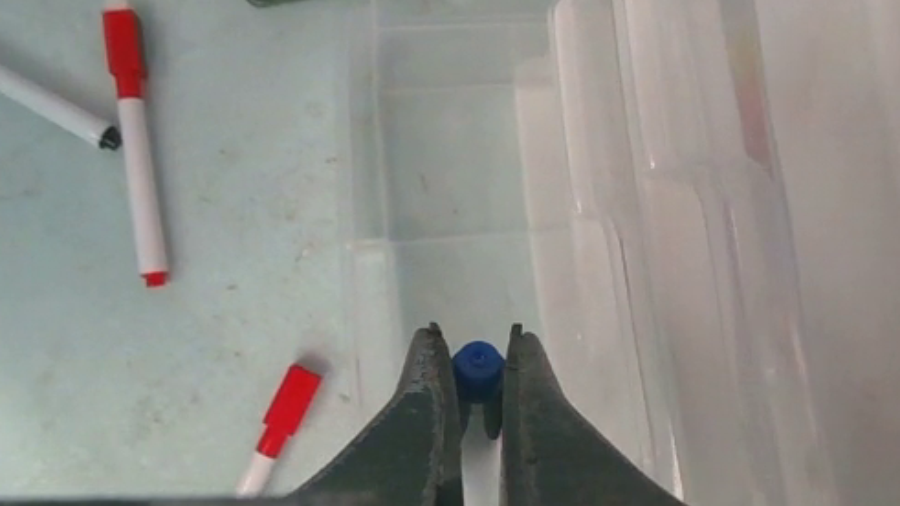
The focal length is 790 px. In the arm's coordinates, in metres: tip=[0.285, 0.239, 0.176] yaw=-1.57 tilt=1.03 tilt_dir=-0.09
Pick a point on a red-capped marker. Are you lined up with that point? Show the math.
Red-capped marker: at (121, 22)
Going straight down, the gripper lands at: (424, 356)
Gap right in the picture ~ -0.116 m
Gap up in the picture ~ 0.123 m
Picture right, in the arm's axes = (cos(yaw), sin(yaw)) = (cos(-1.57), sin(-1.57)) = (0.001, -1.000)
Picture up, in the arm's axes = (-sin(yaw), cos(yaw)) = (1.000, 0.001)
Move = gap right * picture right + gap up * picture up = -0.116 * (0.001, -1.000) + 0.123 * (1.000, 0.001) = (0.123, 0.116) m
New position = tip + move = (0.285, 0.239) + (0.123, 0.116) = (0.408, 0.355) m
Distance to move = sqrt(0.123**2 + 0.116**2) = 0.169 m
Lined up (within 0.02 m)? 0.169 >= 0.02, so no
